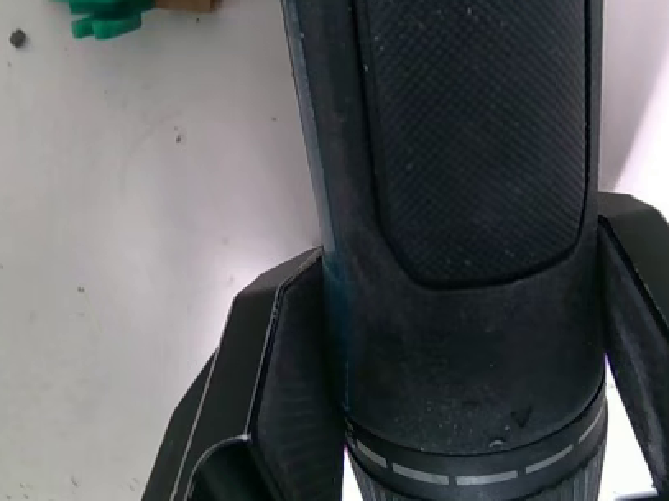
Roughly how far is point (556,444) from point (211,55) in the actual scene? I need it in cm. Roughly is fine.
7 cm
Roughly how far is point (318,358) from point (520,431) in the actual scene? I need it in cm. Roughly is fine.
3 cm
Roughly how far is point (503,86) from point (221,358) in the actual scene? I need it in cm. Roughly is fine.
4 cm
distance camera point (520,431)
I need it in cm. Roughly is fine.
8 cm
